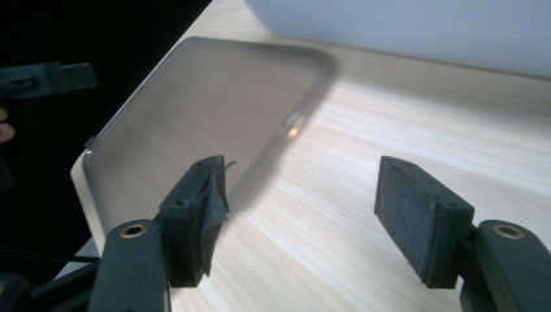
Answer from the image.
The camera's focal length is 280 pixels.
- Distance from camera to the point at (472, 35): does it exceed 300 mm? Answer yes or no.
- no
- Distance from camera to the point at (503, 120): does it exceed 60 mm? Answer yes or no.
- yes
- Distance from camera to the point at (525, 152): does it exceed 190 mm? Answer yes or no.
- no
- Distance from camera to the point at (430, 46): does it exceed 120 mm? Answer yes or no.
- yes
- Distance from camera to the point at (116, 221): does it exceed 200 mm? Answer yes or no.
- yes
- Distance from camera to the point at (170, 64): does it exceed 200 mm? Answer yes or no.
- yes
